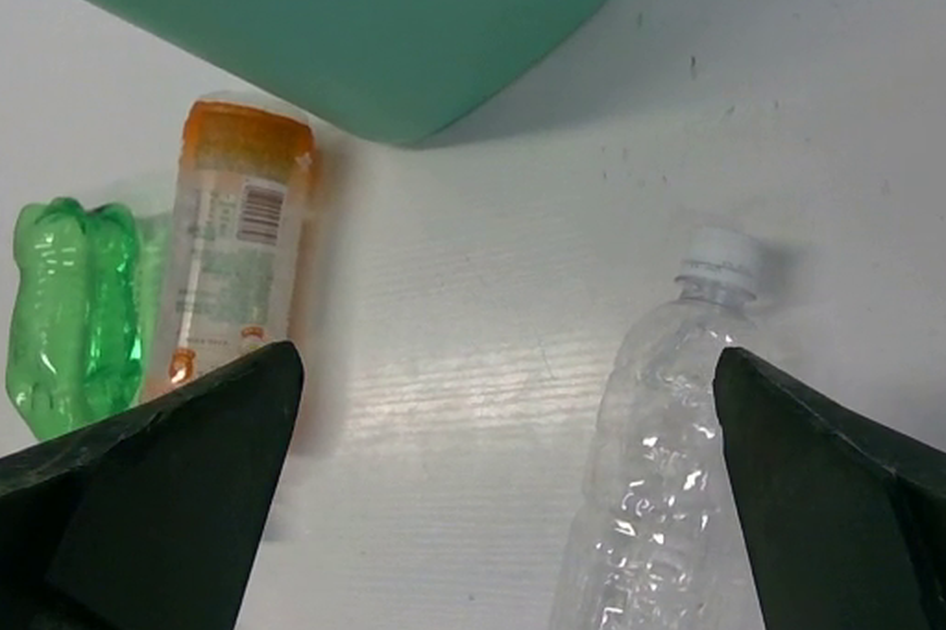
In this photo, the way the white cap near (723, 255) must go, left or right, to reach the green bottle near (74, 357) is left.
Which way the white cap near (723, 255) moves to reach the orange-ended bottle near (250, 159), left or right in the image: left.
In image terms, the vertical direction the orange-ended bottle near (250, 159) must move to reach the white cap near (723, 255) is down.
